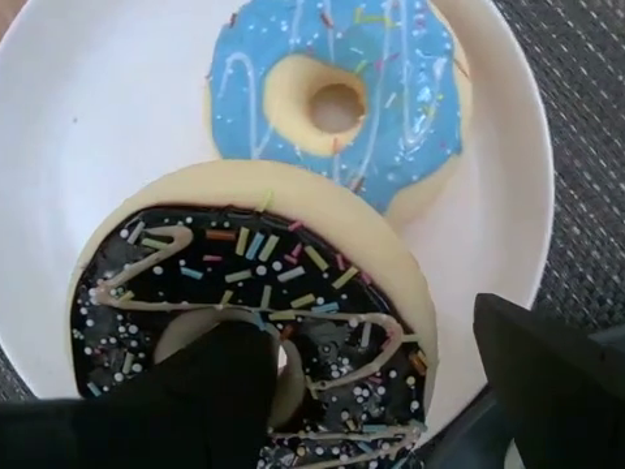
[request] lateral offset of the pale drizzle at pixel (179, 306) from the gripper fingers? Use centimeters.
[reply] left by 4.2 cm
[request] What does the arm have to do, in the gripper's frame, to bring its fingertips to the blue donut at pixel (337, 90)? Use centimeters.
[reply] left by 1.1 cm, up by 5.2 cm and forward by 4.1 cm
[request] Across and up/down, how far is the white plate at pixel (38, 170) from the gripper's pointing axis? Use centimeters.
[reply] left by 12.1 cm and up by 2.5 cm
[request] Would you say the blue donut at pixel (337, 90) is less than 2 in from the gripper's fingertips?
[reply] no
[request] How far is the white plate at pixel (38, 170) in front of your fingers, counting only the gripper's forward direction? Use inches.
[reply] 2.2 in
